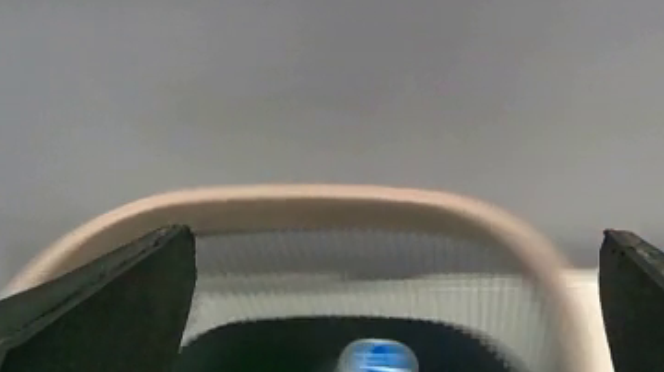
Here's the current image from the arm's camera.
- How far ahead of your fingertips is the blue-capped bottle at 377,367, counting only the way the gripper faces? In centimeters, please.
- Approx. 8.5 centimeters.
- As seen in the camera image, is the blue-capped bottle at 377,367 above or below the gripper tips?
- The blue-capped bottle at 377,367 appears below the gripper tips in the camera image.
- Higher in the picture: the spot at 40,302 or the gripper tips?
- In the picture, the gripper tips appear higher than the spot at 40,302.
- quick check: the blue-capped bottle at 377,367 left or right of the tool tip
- The blue-capped bottle at 377,367? left.
